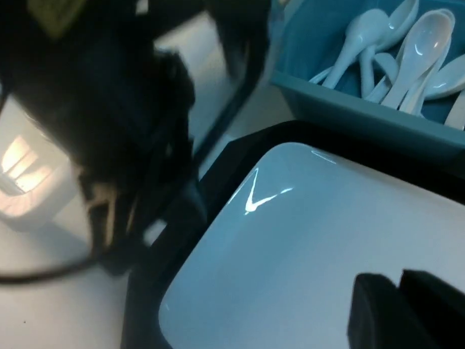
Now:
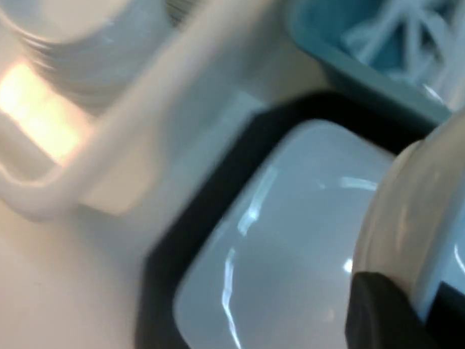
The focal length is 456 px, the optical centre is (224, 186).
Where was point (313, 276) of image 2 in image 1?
[295, 283]
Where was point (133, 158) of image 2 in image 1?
hidden
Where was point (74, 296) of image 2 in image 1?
[60, 327]
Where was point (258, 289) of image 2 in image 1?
[243, 301]
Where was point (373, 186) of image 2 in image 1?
[344, 196]
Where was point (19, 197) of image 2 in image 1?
[8, 207]
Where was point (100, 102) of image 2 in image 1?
hidden
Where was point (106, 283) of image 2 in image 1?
[92, 311]
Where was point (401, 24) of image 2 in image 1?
[356, 62]
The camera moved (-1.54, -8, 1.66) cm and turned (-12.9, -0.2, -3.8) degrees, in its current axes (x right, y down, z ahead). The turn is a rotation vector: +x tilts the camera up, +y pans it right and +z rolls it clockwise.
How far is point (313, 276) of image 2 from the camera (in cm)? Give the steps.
In image 1: (295, 283)
Lens distortion: small
Without the rotation = (295, 283) rotated by (12.9, 0.2, 3.8) degrees = (292, 183)
Shift in y = 183 - 276 = -93 px
Pixels from centre = 183 - 186 = -3 px
Depth = (focal length * move down - pixels from centre * move ahead) / shift = (456 * (-8) - (-3) * 1.66) / (-93) = (-3648 - (-4.98)) / (-93) = -3643.02 / (-93) = 39.2 cm
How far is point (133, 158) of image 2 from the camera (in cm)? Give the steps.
In image 1: hidden, so can't triangulate
Depth by eye: about 41.1 cm
